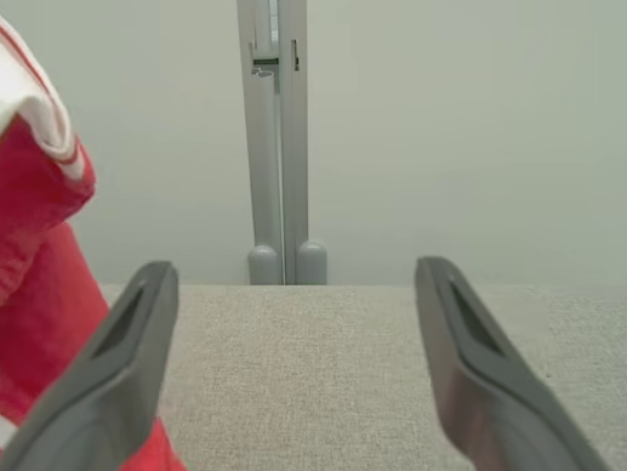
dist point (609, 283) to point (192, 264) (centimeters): 51.4
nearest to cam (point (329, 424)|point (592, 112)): point (329, 424)
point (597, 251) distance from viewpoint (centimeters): 73.8
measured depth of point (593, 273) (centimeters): 75.0
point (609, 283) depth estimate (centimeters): 75.0
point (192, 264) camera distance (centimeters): 75.4
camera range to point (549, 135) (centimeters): 67.6
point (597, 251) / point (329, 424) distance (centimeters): 54.3
